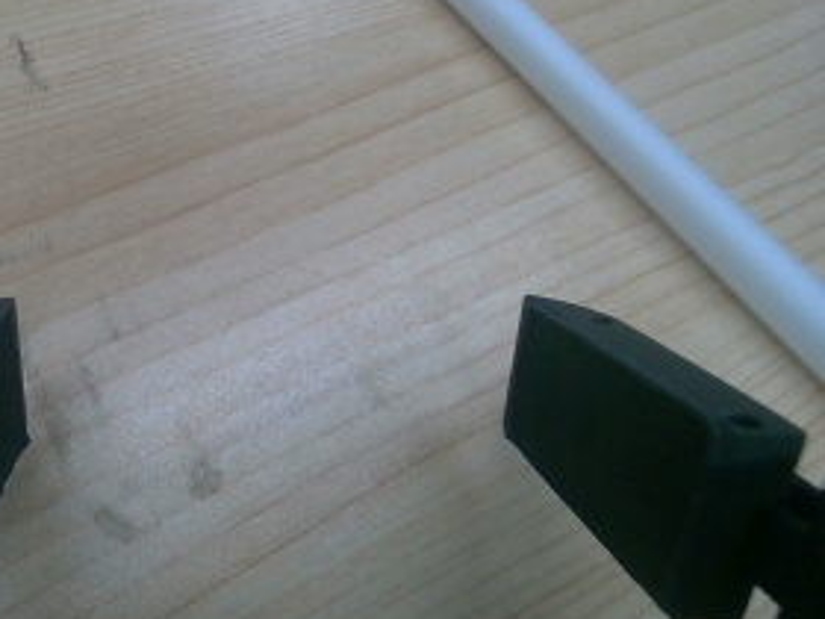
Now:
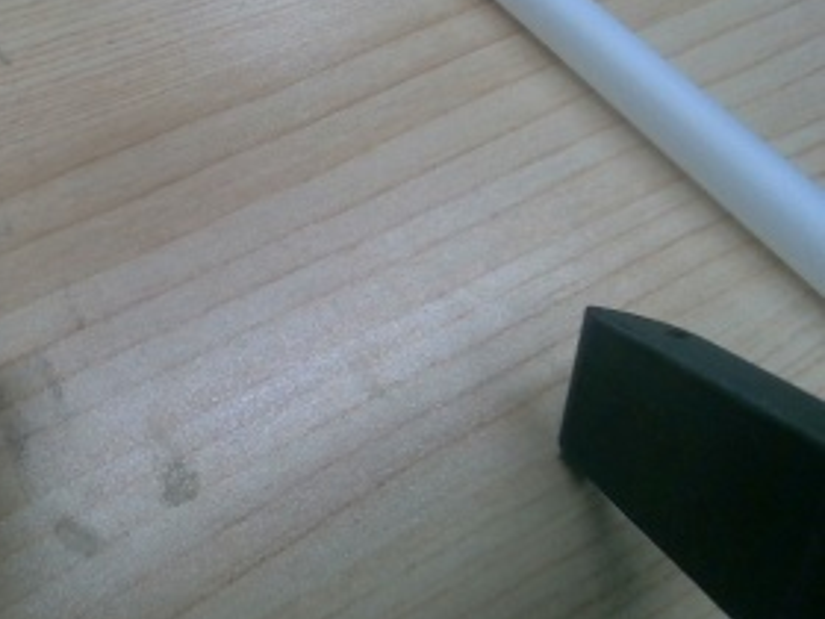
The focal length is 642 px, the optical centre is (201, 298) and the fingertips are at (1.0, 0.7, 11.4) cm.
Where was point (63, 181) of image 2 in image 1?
[98, 202]
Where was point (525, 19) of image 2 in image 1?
[518, 66]
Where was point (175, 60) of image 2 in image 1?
[199, 92]
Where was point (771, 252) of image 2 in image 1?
[724, 284]
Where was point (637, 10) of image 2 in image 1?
[616, 63]
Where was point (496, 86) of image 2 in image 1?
[490, 128]
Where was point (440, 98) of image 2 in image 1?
[439, 137]
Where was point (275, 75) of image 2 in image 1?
[291, 110]
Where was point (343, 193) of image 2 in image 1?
[351, 221]
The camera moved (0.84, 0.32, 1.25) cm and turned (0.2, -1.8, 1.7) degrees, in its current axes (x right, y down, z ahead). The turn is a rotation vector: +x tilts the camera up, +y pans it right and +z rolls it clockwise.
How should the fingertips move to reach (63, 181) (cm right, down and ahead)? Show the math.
In image 1: (98, 202)
Lens distortion: small
With the camera's turn undone = (98, 202) rotated by (-0.2, 1.8, -1.7) degrees = (116, 208)
Disparity in x = 116 - 63 = 53 px
Pixels from centre = 116 - 201 = -85 px
Depth = (focal length * move right - pixels from centre * move ahead) / disparity = (642 * 0.84 - (-85) * 1.25) / 53 = (539.28 - (-106.25)) / 53 = 645.53 / 53 = 12.2 cm
Right of the camera = (x - centre x) * depth / focal length = (63 - 201) * 12.2 / 642 = -2.6 cm
Down from the camera = (y - centre y) * depth / focal length = (181 - 298) * 12.2 / 642 = -2.2 cm
From the fingertips = (right, down, depth) - fingertips = (-2.6, -2.2, 12.2) - (1.0, 0.7, 11.4) = (-3.6, -2.9, 0.8) cm
Between the fingers? no
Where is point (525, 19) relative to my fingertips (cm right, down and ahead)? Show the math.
In image 1: (518, 66)
Lens distortion: small
With the camera's turn undone = (518, 66) rotated by (-0.2, 1.8, -1.7) degrees = (536, 55)
Disparity in y = 55 - 19 = 36 px
Pixels from centre = 55 - 298 = -243 px
Depth = (focal length * move down - pixels from centre * move ahead) / disparity = (642 * 0.32 - (-243) * 1.25) / 36 = (205.44 - (-303.75)) / 36 = 509.19 / 36 = 14.1 cm
Right of the camera = (x - centre x) * depth / focal length = (525 - 201) * 14.1 / 642 = 7.1 cm
Down from the camera = (y - centre y) * depth / focal length = (19 - 298) * 14.1 / 642 = -6.1 cm
From the fingertips = (right, down, depth) - fingertips = (7.1, -6.1, 14.1) - (1.0, 0.7, 11.4) = (6.1, -6.8, 2.7) cm
Between the fingers? no
